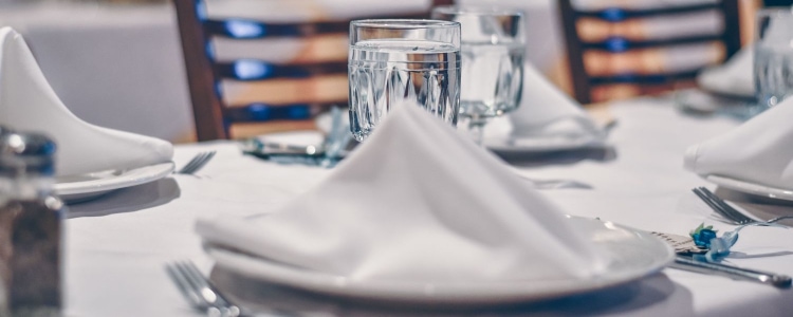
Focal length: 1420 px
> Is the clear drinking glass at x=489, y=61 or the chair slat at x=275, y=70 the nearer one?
The clear drinking glass is closest.
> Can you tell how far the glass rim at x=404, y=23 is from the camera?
Looks like 114.7 centimetres.
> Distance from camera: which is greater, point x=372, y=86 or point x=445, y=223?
Point x=372, y=86 is the more distant one.
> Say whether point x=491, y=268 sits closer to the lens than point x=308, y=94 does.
yes
